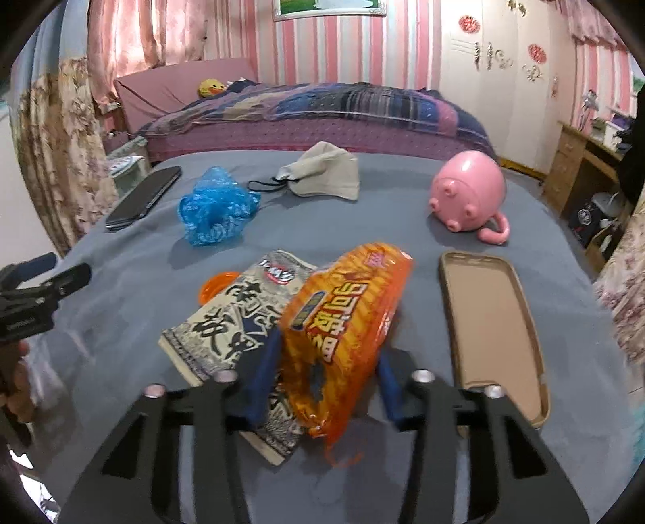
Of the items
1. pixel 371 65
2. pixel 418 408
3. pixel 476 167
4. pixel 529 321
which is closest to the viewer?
pixel 418 408

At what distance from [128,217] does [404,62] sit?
3035 millimetres

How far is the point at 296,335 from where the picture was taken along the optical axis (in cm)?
10.8

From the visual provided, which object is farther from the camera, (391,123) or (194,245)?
(391,123)

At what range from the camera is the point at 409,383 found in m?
0.07

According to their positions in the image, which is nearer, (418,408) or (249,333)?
(418,408)

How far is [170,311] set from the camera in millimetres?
163

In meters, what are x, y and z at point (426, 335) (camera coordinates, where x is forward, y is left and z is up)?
(0.146, -0.067, -0.046)

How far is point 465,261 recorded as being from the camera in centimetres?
18.9

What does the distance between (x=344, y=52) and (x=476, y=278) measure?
3.10 m

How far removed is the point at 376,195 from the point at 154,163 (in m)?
1.79

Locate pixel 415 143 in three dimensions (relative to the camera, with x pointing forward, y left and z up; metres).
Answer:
(0.930, -0.400, 0.521)

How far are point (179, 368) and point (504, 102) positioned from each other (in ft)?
9.02

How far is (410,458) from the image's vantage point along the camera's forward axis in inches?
3.62

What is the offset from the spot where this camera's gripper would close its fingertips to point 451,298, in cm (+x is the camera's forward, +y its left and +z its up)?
(2.9, -9.0, 1.2)

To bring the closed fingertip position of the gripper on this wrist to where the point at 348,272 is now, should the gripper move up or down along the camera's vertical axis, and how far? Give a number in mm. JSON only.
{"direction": "up", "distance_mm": 33}

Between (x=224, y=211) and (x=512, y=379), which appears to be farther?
(x=224, y=211)

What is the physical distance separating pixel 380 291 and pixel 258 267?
0.316 ft

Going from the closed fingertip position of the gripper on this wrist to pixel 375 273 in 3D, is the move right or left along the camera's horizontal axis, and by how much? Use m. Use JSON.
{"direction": "right", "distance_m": 0.024}

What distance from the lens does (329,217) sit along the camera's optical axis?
246mm

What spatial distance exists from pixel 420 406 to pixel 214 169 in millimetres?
248

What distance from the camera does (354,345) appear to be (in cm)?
9.4

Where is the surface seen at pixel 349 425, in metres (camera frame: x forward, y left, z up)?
(0.109, -0.014, -0.083)

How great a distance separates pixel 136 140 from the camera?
1165mm

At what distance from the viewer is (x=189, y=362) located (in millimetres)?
113

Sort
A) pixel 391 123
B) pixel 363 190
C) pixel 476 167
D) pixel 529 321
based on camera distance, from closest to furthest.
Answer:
pixel 529 321, pixel 476 167, pixel 363 190, pixel 391 123

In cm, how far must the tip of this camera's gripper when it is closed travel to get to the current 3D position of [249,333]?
4.2
